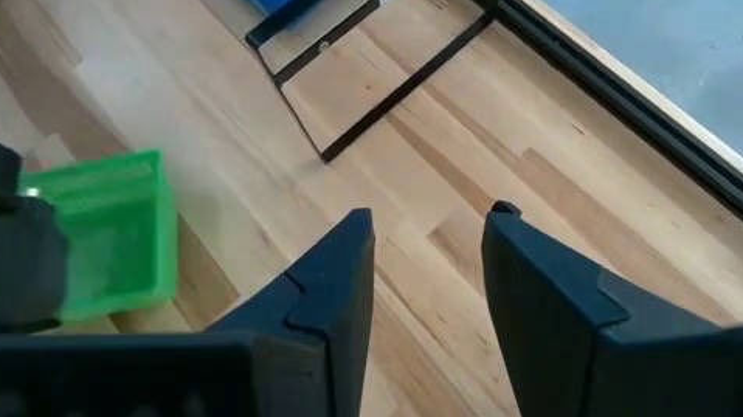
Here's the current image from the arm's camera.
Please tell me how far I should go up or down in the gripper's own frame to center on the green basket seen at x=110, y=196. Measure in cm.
Down by 13.2 cm

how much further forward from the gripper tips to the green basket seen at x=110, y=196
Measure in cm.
27.6 cm

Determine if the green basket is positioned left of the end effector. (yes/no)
Yes

